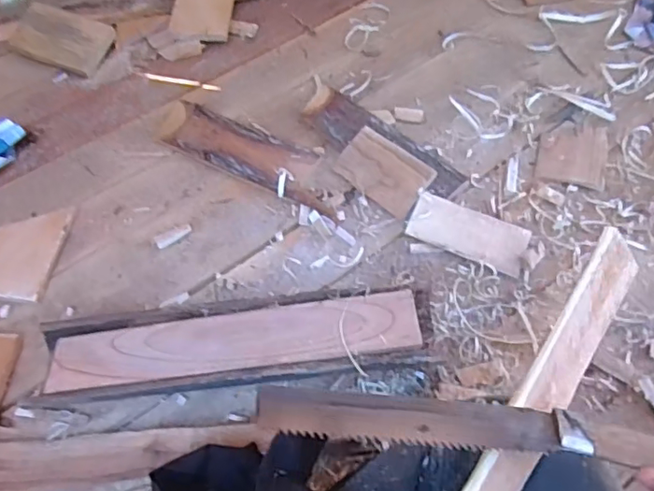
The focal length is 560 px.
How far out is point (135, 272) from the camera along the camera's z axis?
27.31 inches

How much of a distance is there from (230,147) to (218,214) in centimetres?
10.6

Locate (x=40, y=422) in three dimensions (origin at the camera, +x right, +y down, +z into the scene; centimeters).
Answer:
(-31.3, 19.2, 60.4)

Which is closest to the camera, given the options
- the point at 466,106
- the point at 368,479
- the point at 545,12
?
the point at 368,479

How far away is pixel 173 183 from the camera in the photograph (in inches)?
30.07

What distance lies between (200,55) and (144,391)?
0.568m

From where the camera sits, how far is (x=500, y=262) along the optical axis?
2.201 ft

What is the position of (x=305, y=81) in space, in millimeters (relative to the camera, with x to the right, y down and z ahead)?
(-35, -258, 863)

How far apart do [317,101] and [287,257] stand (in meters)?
0.251

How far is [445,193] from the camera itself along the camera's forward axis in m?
0.712

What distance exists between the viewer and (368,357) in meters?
0.568

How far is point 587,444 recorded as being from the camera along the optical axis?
348mm

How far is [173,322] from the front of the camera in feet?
1.979

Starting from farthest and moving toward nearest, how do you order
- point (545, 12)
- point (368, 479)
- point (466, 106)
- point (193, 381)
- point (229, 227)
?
point (545, 12) → point (466, 106) → point (229, 227) → point (193, 381) → point (368, 479)

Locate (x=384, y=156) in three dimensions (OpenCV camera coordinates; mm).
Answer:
(74, -116, 724)

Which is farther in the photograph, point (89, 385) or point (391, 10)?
point (391, 10)

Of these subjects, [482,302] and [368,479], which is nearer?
[368,479]

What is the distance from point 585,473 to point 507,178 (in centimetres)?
43.4

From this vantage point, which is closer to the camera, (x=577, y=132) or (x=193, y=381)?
(x=193, y=381)

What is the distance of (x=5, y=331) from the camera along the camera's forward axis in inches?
25.59

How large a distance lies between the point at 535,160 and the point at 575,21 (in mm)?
311

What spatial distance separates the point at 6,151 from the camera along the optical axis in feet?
2.556

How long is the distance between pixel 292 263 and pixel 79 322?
253 mm
